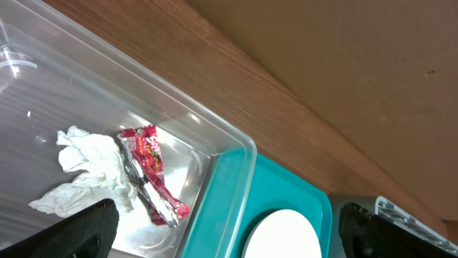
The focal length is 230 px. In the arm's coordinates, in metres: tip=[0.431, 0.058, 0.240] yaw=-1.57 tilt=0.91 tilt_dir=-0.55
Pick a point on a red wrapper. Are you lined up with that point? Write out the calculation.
Red wrapper: pixel (140, 136)
Going straight down, the gripper lands at: (122, 200)
Error right in the picture ≈ 0.010 m
Error up in the picture ≈ 0.078 m
Picture right, in the arm's axes = (cos(yaw), sin(yaw)) = (cos(-1.57), sin(-1.57)) = (0.001, -1.000)
Picture up, in the arm's axes = (-sin(yaw), cos(yaw)) = (1.000, 0.001)
Move = error right · picture right + error up · picture up = 0.010 · (0.001, -1.000) + 0.078 · (1.000, 0.001) = (0.078, -0.010) m
New position = tip + move = (0.431, 0.058) + (0.078, -0.010) = (0.509, 0.048) m
Distance to move = √(0.078² + (-0.010)²) = 0.079 m
Lined up (within 0.02 m)? 0.079 ≥ 0.02, so no
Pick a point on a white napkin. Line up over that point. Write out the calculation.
White napkin: pixel (91, 155)
Going straight down, the gripper lands at: (122, 200)
Error right in the picture ≈ -0.040 m
Error up in the picture ≈ 0.051 m
Picture right, in the arm's axes = (cos(yaw), sin(yaw)) = (cos(-1.57), sin(-1.57)) = (0.001, -1.000)
Picture up, in the arm's axes = (-sin(yaw), cos(yaw)) = (1.000, 0.001)
Move = error right · picture right + error up · picture up = -0.040 · (0.001, -1.000) + 0.051 · (1.000, 0.001) = (0.051, 0.040) m
New position = tip + move = (0.431, 0.058) + (0.051, 0.040) = (0.482, 0.098) m
Distance to move = √(0.051² + 0.040²) = 0.065 m
Already lined up (within 0.02 m)? 0.065 ≥ 0.02, so no
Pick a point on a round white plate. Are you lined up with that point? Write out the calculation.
Round white plate: pixel (282, 237)
Going straight down, the gripper lands at: (122, 200)
Error right in the picture ≈ 0.278 m
Error up in the picture ≈ -0.063 m
Picture right, in the arm's axes = (cos(yaw), sin(yaw)) = (cos(-1.57), sin(-1.57)) = (0.001, -1.000)
Picture up, in the arm's axes = (-sin(yaw), cos(yaw)) = (1.000, 0.001)
Move = error right · picture right + error up · picture up = 0.278 · (0.001, -1.000) + (-0.063) · (1.000, 0.001) = (-0.063, -0.278) m
New position = tip + move = (0.431, 0.058) + (-0.063, -0.278) = (0.368, -0.220) m
Distance to move = √((-0.063)² + (-0.278)²) = 0.285 m
Lined up (within 0.02 m)? 0.285 ≥ 0.02, so no
